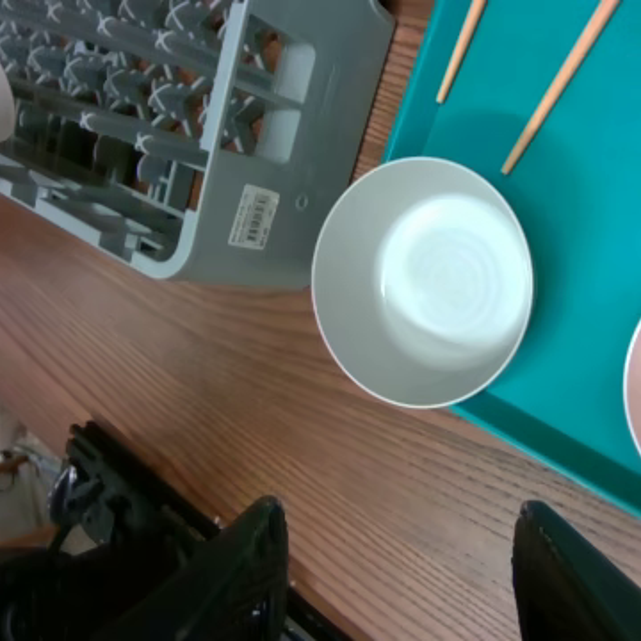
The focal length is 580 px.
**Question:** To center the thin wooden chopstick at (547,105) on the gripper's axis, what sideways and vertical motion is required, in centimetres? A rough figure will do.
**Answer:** right by 7 centimetres / up by 5 centimetres

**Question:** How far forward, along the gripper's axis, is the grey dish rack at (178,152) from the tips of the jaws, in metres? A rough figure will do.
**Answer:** 0.25 metres

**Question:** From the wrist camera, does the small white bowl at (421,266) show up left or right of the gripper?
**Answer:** right

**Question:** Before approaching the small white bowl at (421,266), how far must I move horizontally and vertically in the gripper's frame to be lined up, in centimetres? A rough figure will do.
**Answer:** right by 1 centimetre / down by 4 centimetres

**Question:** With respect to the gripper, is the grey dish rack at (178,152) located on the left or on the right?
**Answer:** left

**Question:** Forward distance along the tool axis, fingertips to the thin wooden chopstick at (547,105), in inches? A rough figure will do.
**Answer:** 9 inches

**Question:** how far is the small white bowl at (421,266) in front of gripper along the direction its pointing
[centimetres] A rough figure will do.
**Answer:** 23 centimetres

